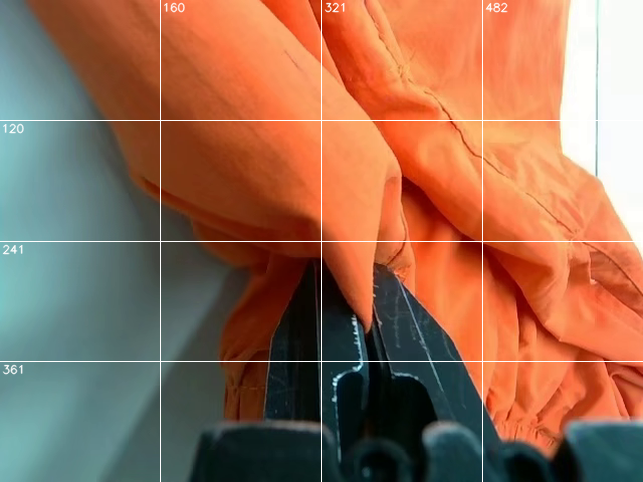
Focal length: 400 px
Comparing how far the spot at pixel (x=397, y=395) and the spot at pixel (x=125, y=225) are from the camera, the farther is the spot at pixel (x=125, y=225).
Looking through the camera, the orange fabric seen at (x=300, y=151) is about 2.5 in away.
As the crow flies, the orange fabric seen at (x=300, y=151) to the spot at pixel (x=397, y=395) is 1.6 in.
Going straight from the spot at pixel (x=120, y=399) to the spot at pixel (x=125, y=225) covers 1.7 in.
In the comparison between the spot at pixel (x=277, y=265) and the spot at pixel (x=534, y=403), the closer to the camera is the spot at pixel (x=277, y=265).
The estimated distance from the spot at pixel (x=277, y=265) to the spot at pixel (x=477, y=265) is 3.1 in.
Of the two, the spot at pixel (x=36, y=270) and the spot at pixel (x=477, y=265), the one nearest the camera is the spot at pixel (x=36, y=270).
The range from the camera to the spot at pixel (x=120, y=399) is 3.8 in.
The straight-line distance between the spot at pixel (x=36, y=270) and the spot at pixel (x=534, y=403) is 7.1 in.
